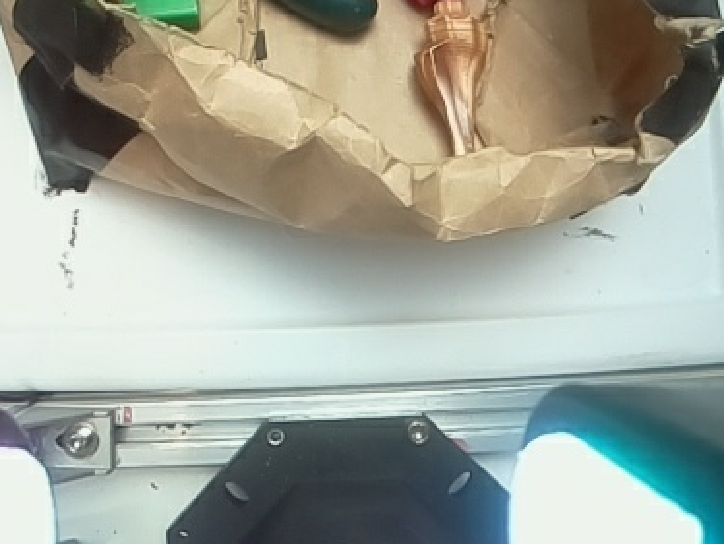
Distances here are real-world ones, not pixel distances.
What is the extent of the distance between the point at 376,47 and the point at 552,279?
0.134 m

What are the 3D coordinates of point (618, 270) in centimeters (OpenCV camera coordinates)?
(11.7, -0.1, 30.8)

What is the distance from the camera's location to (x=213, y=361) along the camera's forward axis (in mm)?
281

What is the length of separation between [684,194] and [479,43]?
121 mm

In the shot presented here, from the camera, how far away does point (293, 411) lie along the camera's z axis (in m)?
0.290

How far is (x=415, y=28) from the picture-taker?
0.298 metres

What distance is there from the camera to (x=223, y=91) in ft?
0.583

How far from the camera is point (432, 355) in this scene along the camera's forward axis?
295 mm

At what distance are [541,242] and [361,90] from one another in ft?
0.353

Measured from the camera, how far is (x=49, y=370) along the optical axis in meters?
0.270

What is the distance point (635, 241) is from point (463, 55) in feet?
0.385

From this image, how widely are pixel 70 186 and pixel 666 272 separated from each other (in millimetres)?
276

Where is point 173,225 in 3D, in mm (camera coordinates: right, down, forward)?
(-84, -20, 279)

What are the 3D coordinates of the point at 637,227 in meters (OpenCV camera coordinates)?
(0.127, -0.021, 0.310)

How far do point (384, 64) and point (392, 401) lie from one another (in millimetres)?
154

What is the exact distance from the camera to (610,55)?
29.4cm

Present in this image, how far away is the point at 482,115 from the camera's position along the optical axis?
0.298m

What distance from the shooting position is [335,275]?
289 millimetres
